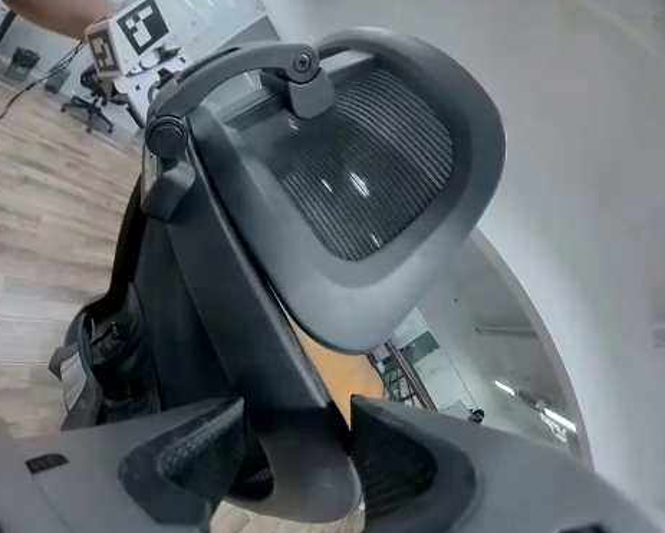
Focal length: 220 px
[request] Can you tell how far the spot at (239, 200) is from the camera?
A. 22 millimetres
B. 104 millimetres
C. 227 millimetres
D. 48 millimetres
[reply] B. 104 millimetres
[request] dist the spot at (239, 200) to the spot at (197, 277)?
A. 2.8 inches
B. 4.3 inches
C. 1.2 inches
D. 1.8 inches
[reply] D. 1.8 inches
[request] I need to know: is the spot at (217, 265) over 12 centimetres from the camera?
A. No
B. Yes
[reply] A. No
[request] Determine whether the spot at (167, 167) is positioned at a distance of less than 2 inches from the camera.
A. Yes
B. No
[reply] B. No
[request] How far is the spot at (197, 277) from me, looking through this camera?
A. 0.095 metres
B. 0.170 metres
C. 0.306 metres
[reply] A. 0.095 metres
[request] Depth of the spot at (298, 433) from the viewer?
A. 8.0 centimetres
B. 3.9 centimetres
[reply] A. 8.0 centimetres
